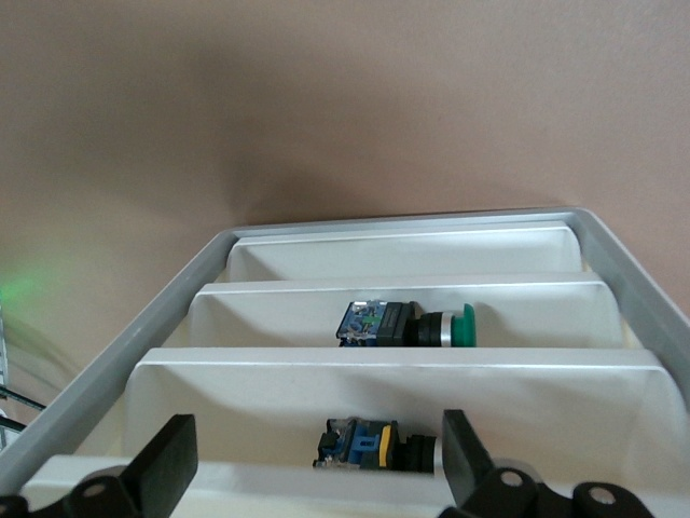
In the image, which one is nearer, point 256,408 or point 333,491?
point 333,491

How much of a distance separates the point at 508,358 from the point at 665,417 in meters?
0.06

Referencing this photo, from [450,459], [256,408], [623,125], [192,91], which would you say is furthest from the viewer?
[192,91]

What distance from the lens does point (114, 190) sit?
361 mm

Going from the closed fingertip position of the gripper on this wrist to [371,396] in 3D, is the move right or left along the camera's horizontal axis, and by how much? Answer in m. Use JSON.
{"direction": "right", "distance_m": 0.022}

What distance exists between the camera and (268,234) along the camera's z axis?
0.34m

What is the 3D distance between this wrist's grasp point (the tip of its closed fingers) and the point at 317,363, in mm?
43

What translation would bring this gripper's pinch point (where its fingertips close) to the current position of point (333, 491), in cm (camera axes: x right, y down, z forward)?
(0.5, 1.7, -2.0)

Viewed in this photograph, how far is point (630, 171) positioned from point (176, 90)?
1.057ft

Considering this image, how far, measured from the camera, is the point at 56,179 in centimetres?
36.6

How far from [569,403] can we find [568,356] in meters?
0.02

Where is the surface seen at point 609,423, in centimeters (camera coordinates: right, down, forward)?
(12.0, 7.3, 19.0)

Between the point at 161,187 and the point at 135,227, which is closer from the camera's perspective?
the point at 161,187

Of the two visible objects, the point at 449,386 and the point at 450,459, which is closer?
the point at 450,459

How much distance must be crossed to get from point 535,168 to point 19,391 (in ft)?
2.20

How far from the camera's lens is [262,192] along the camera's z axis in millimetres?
336

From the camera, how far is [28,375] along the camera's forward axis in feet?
1.74

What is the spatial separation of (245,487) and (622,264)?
215 millimetres

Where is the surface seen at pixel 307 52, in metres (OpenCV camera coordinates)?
(-0.027, -0.140, 0.276)

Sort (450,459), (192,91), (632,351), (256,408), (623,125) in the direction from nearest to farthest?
(450,459) → (632,351) → (256,408) → (623,125) → (192,91)

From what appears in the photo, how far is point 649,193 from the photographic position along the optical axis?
0.919ft

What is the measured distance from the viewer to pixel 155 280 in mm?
407

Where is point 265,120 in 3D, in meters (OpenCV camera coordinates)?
(-0.060, -0.105, 0.305)

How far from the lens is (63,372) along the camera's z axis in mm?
515

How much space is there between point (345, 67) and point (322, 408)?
214mm

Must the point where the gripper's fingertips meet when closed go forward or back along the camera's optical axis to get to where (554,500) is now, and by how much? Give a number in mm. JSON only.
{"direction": "back", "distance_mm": 62}

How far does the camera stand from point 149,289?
415mm
